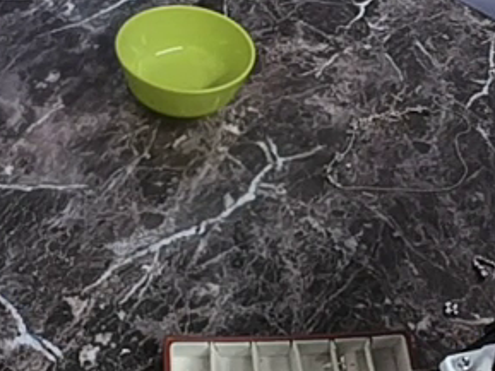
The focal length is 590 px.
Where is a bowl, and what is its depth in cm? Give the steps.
Pixel: (187, 57)
Edge pixels: (120, 61), (254, 61)
Apparent size = 254 - 120 = 134 px
Real size ≈ 11.0 cm
Distance from the camera = focal length · real size / apparent size = 590 · 11.0 / 134 = 48.4 cm
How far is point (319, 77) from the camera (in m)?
0.550
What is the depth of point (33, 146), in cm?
44.6
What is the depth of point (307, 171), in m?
0.465
